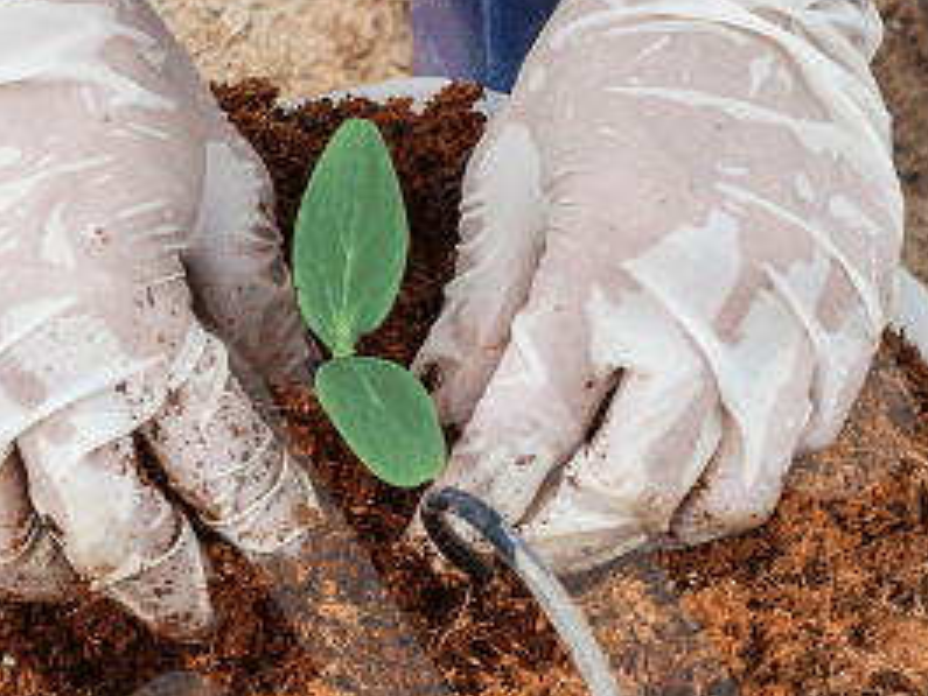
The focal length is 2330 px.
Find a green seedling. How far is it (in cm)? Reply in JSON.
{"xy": [362, 302], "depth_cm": 55.9}
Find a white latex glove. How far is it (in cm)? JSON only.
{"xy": [50, 257], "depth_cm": 55.5}
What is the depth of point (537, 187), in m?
0.593
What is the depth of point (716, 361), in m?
0.551
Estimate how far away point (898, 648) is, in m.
0.553
